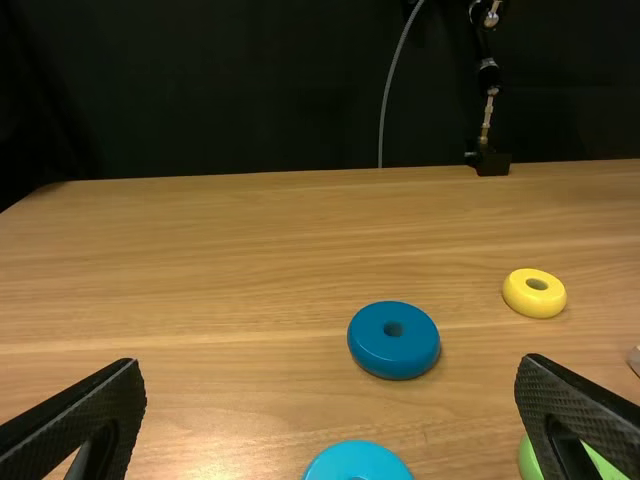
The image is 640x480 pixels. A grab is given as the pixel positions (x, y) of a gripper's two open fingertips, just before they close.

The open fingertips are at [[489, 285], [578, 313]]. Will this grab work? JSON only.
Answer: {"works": true}

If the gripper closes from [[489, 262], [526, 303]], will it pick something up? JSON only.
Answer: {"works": false, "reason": "finger_hits_object"}

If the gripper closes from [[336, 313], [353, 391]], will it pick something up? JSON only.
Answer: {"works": false, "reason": "slips"}

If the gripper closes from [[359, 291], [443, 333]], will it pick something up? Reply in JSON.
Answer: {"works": false, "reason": "slips"}

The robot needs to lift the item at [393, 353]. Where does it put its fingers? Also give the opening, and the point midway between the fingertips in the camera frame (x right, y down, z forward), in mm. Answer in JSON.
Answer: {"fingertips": [[334, 337], [452, 353]], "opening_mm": 87, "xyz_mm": [51, 80, 290]}

